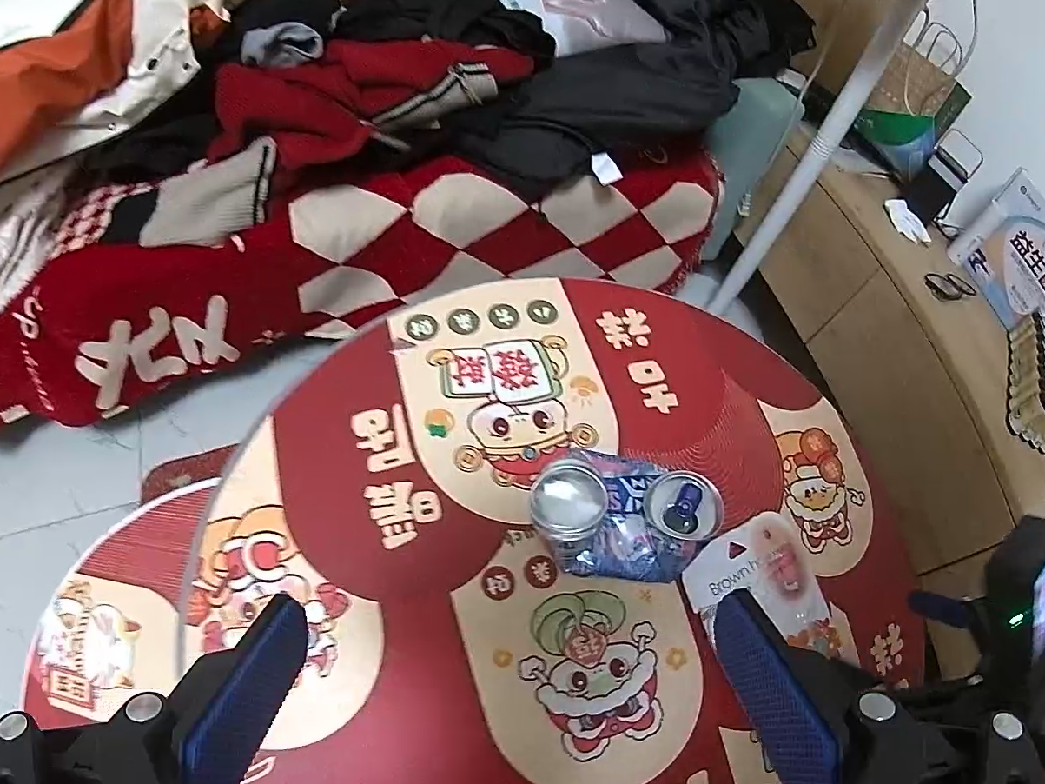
If the robot kept only the left half of the image, would the white plastic blister pack still be visible? Answer: No.
Is the white plastic blister pack lost if only the left half of the frame is kept? Answer: Yes.
